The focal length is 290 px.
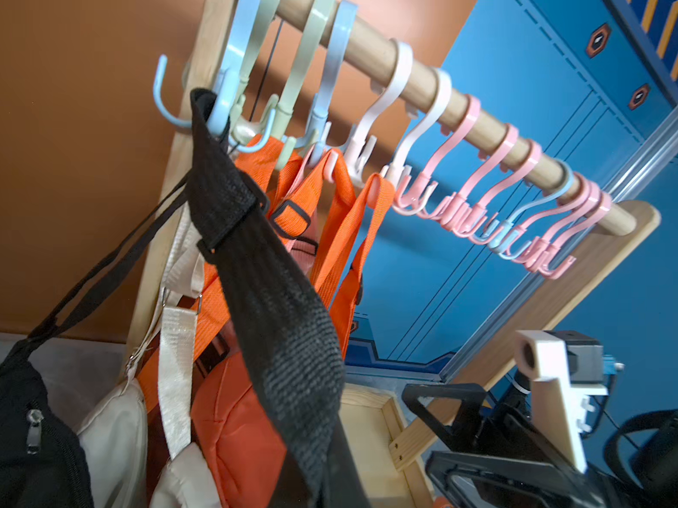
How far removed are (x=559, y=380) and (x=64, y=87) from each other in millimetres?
554

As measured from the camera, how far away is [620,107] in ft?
2.025

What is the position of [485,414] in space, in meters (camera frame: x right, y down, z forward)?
(0.141, 0.146, 0.295)

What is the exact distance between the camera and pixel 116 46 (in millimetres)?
308

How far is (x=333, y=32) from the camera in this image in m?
0.205

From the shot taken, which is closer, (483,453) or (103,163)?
(483,453)

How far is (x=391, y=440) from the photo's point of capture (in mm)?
646

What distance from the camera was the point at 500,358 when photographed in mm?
484

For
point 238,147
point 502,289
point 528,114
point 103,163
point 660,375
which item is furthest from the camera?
point 502,289

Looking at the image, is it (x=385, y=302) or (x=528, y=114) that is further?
(x=385, y=302)

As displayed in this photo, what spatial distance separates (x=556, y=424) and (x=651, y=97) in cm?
74.4

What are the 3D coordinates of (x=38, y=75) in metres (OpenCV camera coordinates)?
(-0.339, -0.189, 0.298)

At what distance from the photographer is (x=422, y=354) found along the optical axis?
89.5 centimetres

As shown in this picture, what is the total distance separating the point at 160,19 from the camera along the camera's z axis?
0.309 metres

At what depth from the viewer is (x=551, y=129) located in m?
0.589

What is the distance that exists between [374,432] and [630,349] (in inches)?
22.85

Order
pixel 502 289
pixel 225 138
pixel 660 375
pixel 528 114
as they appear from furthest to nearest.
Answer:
pixel 502 289, pixel 660 375, pixel 528 114, pixel 225 138

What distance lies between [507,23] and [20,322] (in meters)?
0.885

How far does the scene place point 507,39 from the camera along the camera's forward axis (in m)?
0.459

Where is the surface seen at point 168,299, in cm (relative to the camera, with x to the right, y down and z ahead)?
(-16.2, 4.0, 26.4)

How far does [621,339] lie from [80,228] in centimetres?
106.3

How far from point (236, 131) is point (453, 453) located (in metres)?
0.235

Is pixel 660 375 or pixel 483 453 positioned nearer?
pixel 483 453
